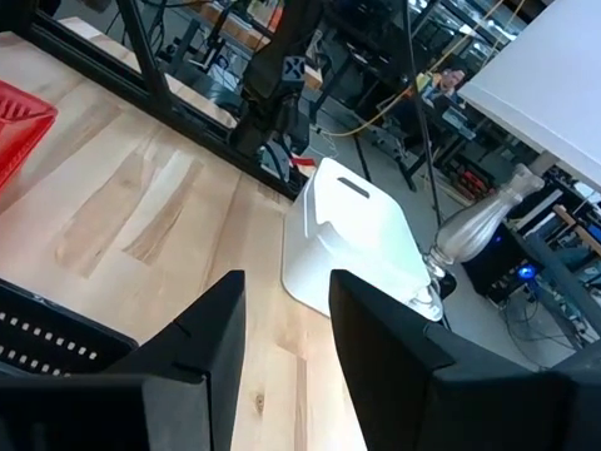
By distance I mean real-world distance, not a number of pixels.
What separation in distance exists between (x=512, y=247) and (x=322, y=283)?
314.5cm

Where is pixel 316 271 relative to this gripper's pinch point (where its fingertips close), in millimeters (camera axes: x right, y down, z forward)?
(16, 29, 322)

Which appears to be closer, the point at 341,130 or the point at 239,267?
the point at 239,267

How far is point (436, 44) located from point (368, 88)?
78.1cm

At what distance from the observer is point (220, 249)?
44.4cm

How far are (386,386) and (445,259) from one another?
1.651 feet

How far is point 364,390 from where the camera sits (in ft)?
0.277

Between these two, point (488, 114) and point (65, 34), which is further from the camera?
point (65, 34)

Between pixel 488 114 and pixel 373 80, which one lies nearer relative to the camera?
pixel 488 114

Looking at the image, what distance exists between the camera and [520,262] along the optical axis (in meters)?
3.102

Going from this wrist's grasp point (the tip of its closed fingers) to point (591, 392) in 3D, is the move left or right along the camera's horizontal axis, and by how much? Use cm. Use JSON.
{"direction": "right", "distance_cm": 2.6}

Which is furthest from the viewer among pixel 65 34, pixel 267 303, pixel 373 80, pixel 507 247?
pixel 373 80

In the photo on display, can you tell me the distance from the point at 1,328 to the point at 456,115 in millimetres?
3985

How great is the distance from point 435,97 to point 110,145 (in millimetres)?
3725

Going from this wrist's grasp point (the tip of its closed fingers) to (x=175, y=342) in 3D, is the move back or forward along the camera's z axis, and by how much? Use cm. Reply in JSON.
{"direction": "back", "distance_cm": 4.3}

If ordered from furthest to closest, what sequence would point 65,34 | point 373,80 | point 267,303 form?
point 373,80, point 65,34, point 267,303

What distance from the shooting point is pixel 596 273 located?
10.874 ft

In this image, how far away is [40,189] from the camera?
34.7 centimetres

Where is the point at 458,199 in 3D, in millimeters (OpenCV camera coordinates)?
(1728, -283, 4716)

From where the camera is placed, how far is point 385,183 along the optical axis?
11.892ft

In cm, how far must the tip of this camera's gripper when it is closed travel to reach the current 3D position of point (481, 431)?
6.4

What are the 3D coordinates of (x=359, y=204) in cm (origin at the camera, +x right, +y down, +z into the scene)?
(7.2, -2.6, 52.1)

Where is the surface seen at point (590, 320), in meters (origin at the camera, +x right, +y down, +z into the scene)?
(1.897, 0.623, 2.890)

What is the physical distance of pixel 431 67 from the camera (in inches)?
147.06

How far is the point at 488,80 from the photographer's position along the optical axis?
454 millimetres

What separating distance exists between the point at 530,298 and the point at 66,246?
3793 millimetres

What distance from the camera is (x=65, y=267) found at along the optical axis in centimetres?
30.7
